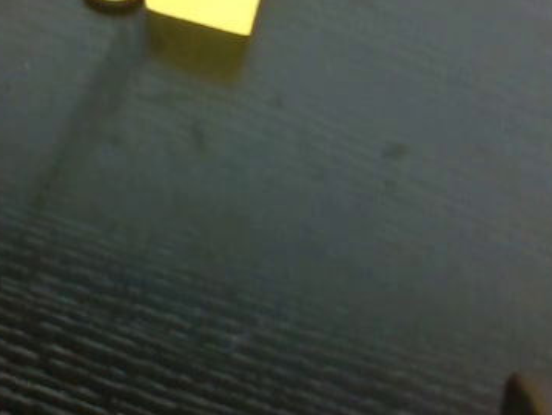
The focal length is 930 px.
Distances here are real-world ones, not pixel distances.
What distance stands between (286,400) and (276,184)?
65 millimetres

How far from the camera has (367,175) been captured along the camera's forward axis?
29.0cm

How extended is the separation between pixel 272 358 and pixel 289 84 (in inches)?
3.46

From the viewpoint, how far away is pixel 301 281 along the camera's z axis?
0.901 feet

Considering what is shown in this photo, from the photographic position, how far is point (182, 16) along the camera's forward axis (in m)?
0.297

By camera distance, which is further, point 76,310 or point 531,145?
point 531,145

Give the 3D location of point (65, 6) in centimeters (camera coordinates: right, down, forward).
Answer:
(-6.7, -6.4, 29.4)

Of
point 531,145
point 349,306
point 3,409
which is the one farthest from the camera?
point 531,145

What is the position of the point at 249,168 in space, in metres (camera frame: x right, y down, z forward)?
(-0.008, -0.012, 0.285)

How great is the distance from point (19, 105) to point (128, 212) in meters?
0.048

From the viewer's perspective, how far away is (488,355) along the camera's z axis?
276 millimetres

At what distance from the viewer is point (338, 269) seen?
0.278 m

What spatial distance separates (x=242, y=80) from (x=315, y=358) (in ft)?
0.295

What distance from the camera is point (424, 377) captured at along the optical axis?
270 mm

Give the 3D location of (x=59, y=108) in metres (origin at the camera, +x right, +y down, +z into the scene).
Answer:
(-0.066, -0.030, 0.282)

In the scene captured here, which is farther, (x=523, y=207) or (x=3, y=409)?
(x=523, y=207)

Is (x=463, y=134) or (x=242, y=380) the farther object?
(x=463, y=134)

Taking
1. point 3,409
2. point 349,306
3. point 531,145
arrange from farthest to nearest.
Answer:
point 531,145 > point 349,306 > point 3,409

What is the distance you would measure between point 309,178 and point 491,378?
77 mm

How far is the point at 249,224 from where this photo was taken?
27.8cm

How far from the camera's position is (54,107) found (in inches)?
11.10

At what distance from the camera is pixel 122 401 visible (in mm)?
255

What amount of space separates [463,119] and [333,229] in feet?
0.189
